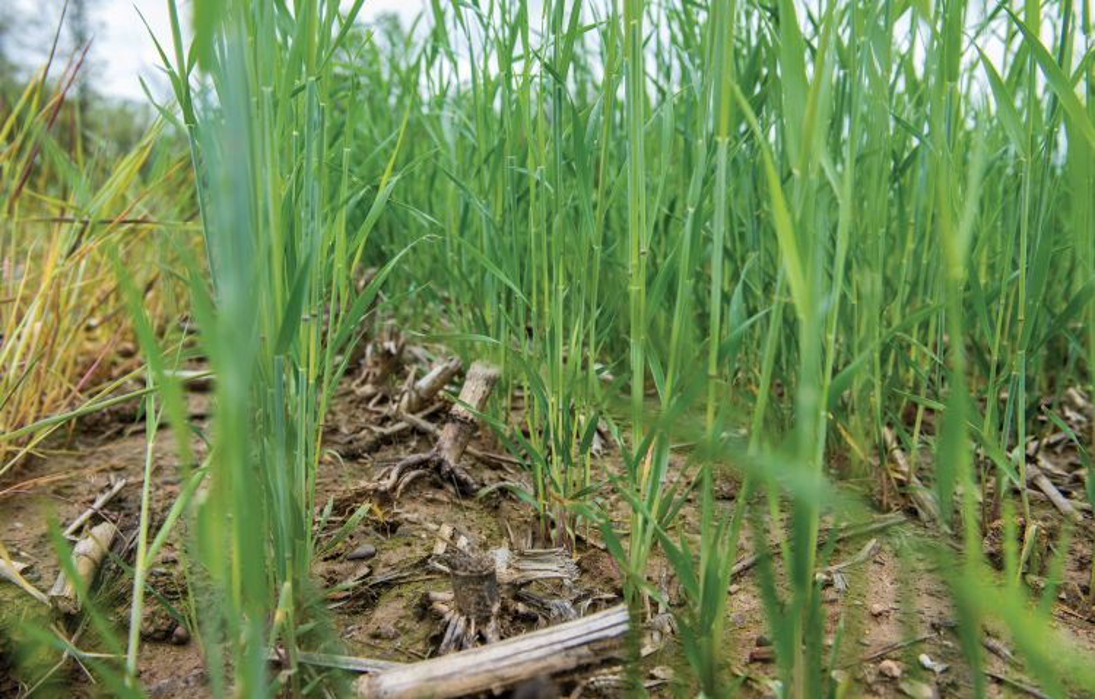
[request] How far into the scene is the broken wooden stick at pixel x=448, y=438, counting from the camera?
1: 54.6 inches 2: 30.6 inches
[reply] 2
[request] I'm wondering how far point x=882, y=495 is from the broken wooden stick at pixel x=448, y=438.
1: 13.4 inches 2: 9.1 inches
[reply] 1
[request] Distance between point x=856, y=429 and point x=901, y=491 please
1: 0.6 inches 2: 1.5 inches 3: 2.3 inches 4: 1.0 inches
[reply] 3
